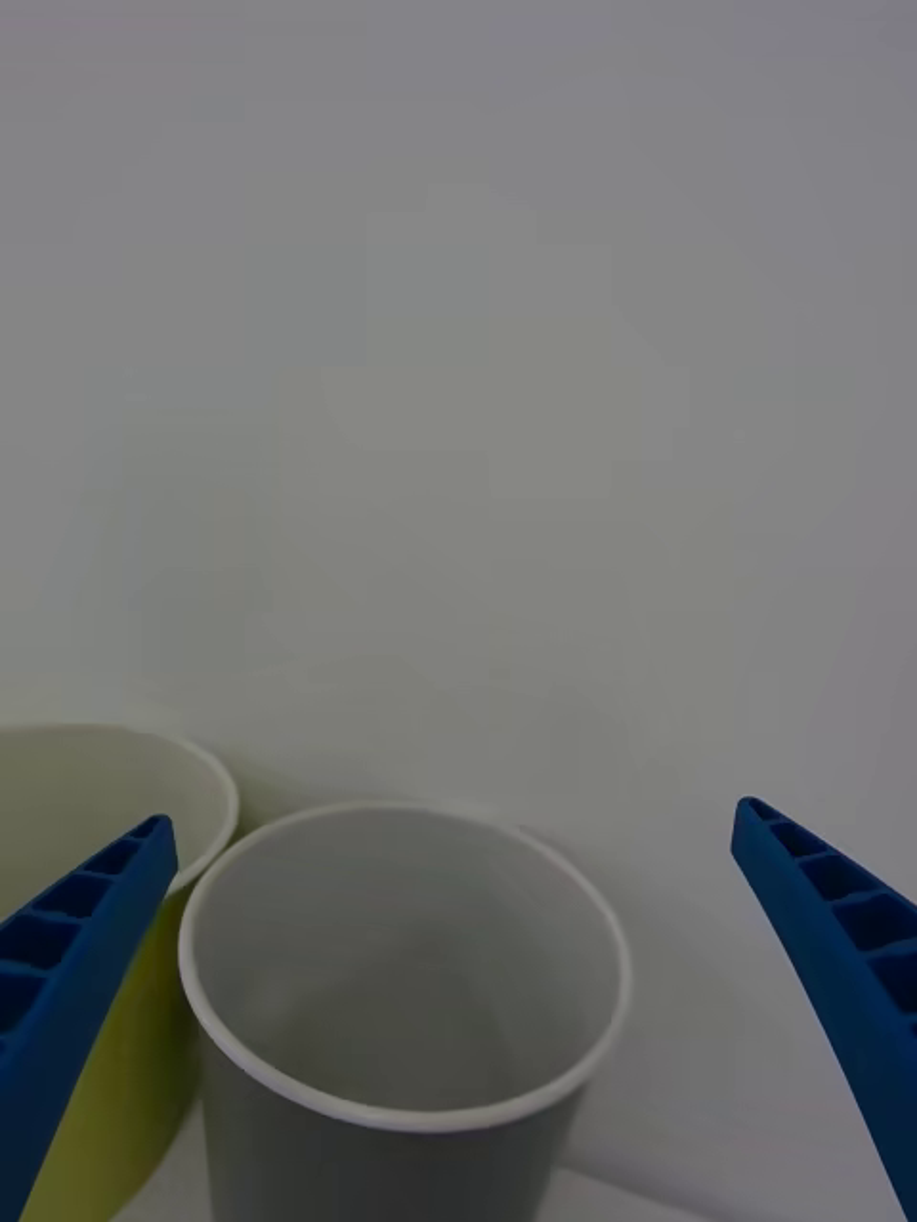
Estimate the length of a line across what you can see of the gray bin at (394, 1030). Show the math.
Real size ≈ 17.4 cm
Edge pixels: (193, 1012), (625, 1012)
Size in the image = 625 − 193 = 432 px
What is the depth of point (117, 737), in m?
0.484
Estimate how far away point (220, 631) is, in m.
0.463
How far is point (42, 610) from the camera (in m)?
0.491
